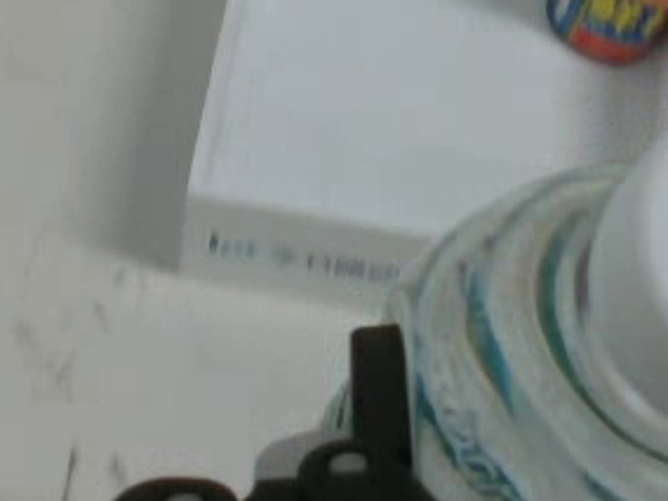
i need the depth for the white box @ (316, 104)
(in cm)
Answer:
Around 60.6 centimetres
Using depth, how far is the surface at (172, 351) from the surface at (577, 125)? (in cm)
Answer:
Around 20.4 centimetres
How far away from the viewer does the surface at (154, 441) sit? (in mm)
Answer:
Around 542 millimetres
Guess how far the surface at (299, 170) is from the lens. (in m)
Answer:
Around 0.592 metres
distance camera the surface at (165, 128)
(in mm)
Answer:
Around 595 millimetres
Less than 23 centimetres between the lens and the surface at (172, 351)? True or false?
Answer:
False
